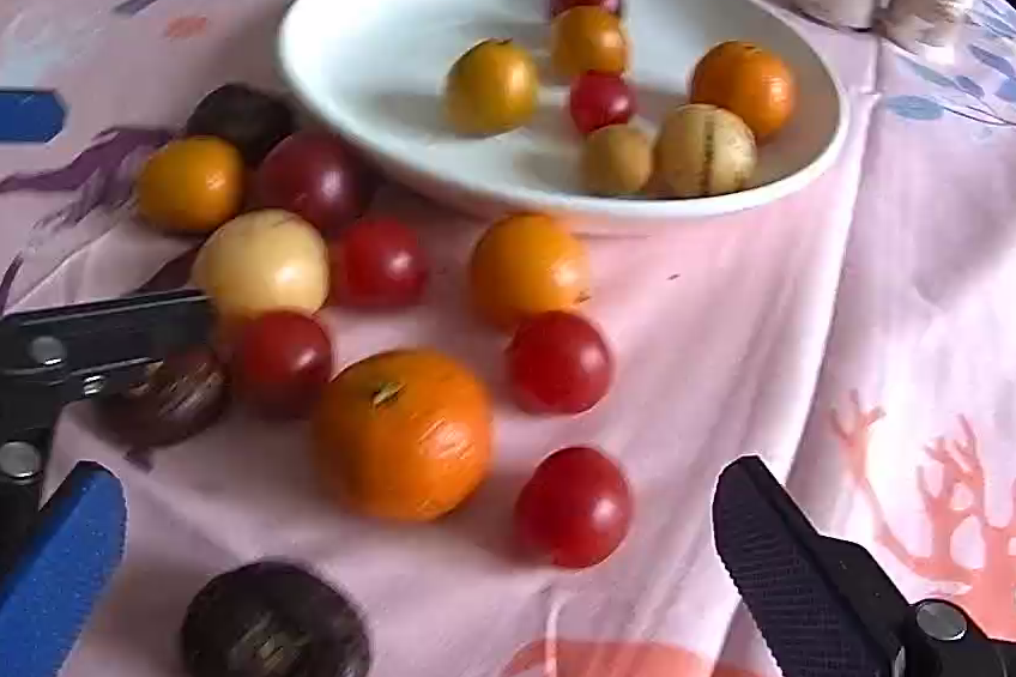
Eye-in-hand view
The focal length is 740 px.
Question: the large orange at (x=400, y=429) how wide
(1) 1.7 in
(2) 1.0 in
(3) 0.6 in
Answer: (1)

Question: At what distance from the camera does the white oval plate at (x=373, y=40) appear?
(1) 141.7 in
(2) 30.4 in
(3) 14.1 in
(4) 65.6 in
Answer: (3)

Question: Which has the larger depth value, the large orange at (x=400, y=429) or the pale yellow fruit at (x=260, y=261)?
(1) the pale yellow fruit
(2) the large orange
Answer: (1)

